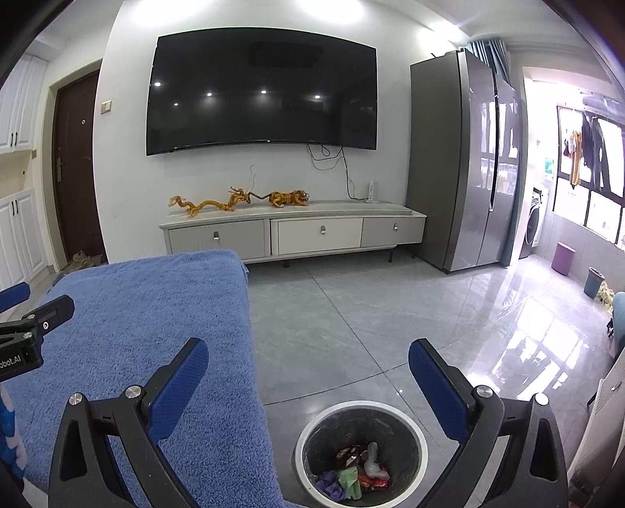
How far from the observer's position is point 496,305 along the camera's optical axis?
3.993ft

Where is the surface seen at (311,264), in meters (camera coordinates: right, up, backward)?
(0.020, 0.049, -1.640)

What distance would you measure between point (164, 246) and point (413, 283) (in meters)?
1.687

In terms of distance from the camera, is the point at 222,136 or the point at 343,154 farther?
the point at 343,154

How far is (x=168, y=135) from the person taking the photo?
1087mm

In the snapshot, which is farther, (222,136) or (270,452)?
(222,136)

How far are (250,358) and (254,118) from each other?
1424mm

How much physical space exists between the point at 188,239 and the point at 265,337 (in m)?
0.693

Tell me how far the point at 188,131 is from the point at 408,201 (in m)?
1.744

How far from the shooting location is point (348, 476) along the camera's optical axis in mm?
380

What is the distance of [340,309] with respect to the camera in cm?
120.4

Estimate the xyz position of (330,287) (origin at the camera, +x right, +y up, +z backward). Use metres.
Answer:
(0.125, -0.092, -1.387)

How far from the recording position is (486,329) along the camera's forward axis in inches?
39.93

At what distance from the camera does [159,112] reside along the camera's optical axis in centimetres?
98.9

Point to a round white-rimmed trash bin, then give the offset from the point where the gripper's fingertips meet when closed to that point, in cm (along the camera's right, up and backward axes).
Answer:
(300,449), offset (-1.5, -27.7, -21.2)

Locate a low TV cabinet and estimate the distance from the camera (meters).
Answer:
(320, 234), 1.469 meters

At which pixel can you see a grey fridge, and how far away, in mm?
(468, 164), 1204 mm

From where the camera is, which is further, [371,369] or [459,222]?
[459,222]

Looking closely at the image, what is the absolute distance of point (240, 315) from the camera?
370 millimetres

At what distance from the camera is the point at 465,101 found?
1032 millimetres

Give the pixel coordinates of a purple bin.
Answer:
(563, 257)
